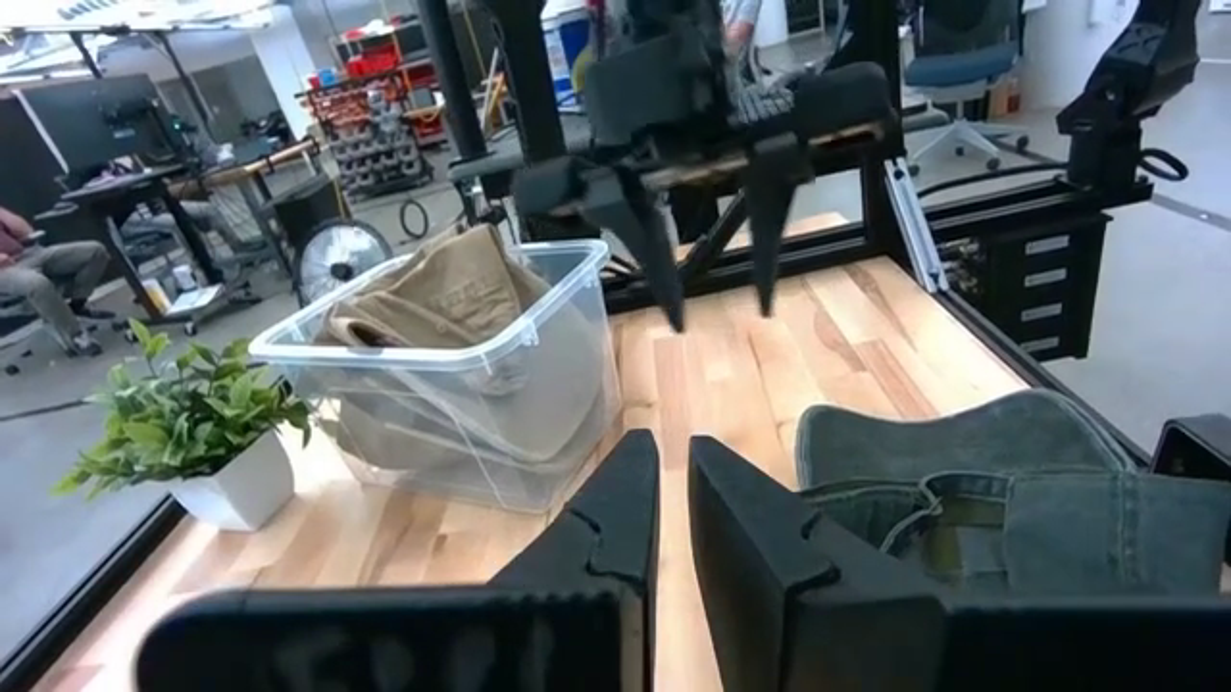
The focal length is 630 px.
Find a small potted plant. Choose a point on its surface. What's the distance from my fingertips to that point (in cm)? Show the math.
Where the fingertips would meet: at (678, 461), depth ≈ 11.0 cm
Small potted plant: at (199, 412), depth ≈ 52.7 cm
Forward = object depth - fingertip depth = 52.7 - 11.0 = 41.7 cm
Right of the fingertips ≈ -37.0 cm
Down from the fingertips ≈ 3.2 cm
Total distance = sqrt(forward^2 + right^2 + down^2) = sqrt(41.7^2 + (-37.0)^2 + 3.2^2) = 55.8 cm
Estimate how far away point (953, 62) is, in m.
2.599
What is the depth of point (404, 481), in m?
0.578
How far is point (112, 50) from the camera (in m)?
3.808
